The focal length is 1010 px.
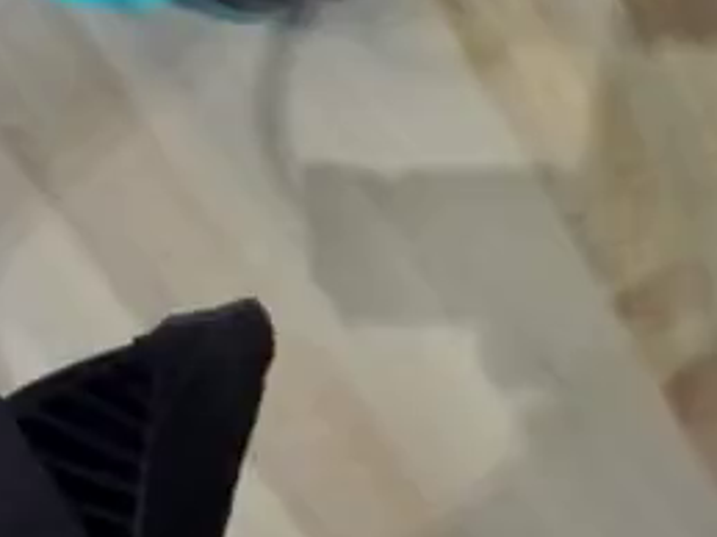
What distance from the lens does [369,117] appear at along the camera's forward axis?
29.4 cm

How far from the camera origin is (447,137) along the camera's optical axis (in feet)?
0.959

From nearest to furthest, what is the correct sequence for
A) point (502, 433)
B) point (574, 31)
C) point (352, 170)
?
point (574, 31) → point (352, 170) → point (502, 433)

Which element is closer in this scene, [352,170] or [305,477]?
[352,170]

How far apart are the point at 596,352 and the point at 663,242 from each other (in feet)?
0.139

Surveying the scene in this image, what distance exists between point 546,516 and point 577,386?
53 millimetres

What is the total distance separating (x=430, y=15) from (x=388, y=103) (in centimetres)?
2.8

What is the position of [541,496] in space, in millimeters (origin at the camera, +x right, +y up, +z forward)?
(62, -77, 339)

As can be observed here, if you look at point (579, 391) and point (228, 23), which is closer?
point (228, 23)

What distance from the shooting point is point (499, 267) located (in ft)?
1.006

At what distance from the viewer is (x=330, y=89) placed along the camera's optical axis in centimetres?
29.3

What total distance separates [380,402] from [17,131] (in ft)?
0.454

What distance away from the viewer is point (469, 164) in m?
0.295

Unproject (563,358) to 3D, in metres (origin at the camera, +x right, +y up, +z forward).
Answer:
(0.065, -0.029, 0.315)

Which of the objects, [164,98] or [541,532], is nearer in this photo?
[164,98]

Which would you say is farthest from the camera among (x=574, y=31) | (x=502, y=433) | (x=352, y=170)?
(x=502, y=433)

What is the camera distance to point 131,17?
11.62 inches

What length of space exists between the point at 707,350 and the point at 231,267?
151 mm

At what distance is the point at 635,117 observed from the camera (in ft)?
0.916

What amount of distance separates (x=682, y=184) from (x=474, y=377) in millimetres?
91

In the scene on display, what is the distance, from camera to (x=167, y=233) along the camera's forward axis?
1.057ft

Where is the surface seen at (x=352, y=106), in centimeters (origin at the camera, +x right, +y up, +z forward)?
(-0.1, 4.7, 29.4)

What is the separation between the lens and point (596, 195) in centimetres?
29.1
